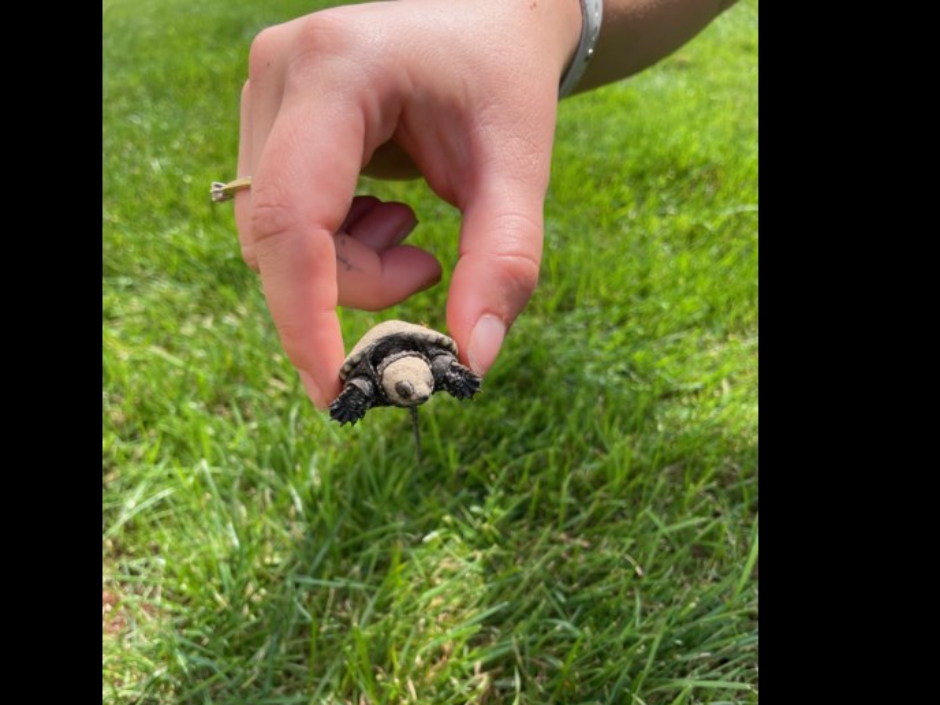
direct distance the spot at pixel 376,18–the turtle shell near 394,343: 0.075 meters
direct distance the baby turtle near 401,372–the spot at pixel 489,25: 0.088 meters
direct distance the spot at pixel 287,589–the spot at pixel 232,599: 0.017 meters
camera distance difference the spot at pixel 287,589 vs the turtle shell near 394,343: 0.079 meters
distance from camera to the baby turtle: 0.235 meters
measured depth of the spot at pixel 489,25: 0.249 meters
